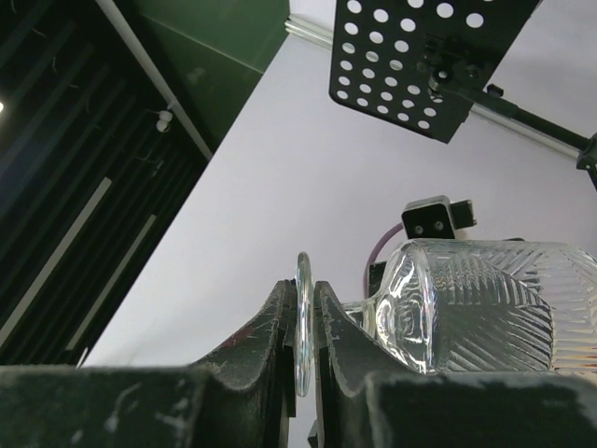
1. which of the point at [76, 252] and the point at [348, 164] does the camera see from farther away
point at [76, 252]
2. The point at [171, 70] is how far from the camera in inches?
85.4
3. The point at [190, 245] or the point at [340, 74]: which one is farther away from the camera?
point at [190, 245]
4. How far from the camera would you say the point at [340, 321] is in inches?
3.8
5. What distance is the point at [34, 264] from the camera at in inches?
91.1
6. I'd like to know the distance between the point at [34, 264] and the point at [171, 70]. Use inches.
52.3
